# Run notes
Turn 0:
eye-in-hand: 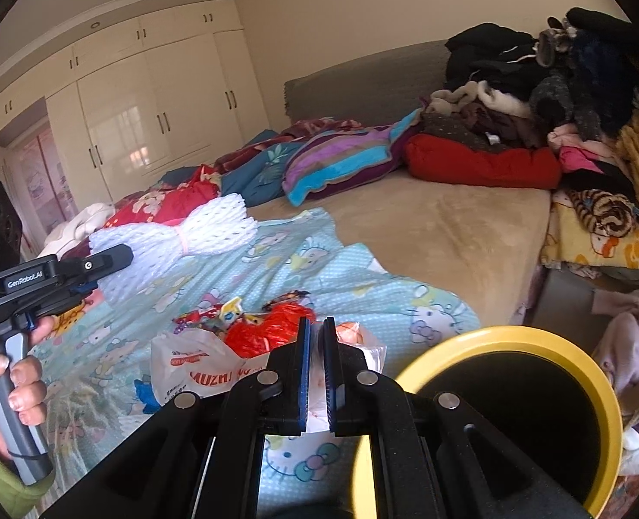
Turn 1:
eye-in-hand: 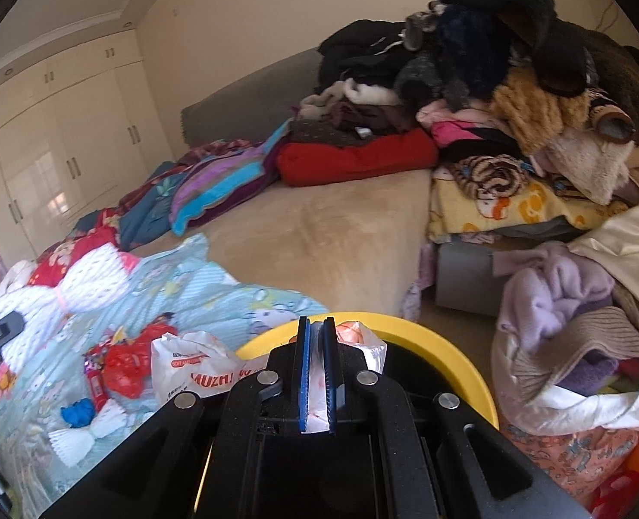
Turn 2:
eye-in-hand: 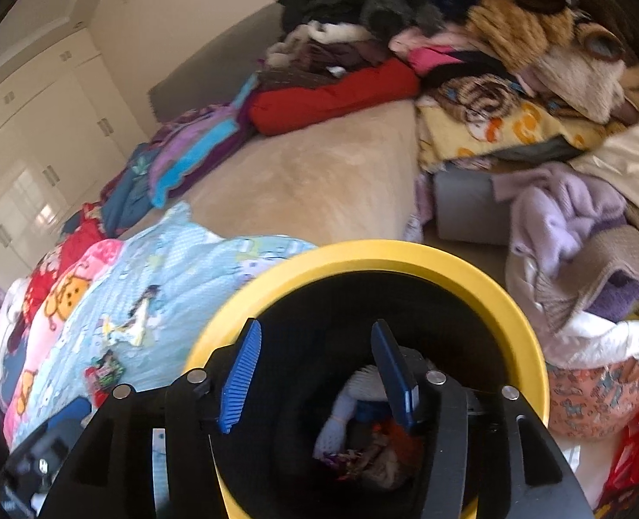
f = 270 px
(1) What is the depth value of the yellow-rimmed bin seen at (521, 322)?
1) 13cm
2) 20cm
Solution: 1
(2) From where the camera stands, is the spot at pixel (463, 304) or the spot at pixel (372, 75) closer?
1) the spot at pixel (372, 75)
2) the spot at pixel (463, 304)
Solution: 2
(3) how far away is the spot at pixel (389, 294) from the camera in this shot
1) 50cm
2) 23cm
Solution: 2
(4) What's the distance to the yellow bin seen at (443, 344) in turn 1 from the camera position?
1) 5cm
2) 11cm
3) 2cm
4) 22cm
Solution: 4
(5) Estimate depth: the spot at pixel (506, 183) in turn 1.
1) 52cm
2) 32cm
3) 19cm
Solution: 1
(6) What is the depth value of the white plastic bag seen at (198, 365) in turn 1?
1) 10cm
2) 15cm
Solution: 2
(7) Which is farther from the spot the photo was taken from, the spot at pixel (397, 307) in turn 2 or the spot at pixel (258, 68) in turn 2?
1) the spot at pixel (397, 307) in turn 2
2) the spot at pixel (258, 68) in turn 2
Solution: 2
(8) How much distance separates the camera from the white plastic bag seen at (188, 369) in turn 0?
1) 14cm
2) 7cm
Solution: 1
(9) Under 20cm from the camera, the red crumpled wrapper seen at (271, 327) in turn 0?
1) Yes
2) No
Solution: 2
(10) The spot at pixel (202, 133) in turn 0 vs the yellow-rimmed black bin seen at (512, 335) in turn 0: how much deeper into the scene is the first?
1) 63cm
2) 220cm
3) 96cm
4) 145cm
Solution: 2
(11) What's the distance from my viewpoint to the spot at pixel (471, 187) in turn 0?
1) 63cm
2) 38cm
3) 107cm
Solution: 1
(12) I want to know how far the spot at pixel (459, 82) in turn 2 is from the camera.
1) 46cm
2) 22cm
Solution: 1
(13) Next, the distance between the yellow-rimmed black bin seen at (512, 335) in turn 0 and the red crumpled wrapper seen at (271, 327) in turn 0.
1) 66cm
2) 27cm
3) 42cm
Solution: 2
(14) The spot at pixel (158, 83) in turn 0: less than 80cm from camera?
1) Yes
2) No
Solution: 2
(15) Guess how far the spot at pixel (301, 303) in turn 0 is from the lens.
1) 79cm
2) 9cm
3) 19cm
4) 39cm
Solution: 4
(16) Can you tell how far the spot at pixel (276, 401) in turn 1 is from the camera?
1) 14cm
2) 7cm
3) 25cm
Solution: 2
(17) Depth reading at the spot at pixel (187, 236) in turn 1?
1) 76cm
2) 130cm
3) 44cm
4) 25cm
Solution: 1
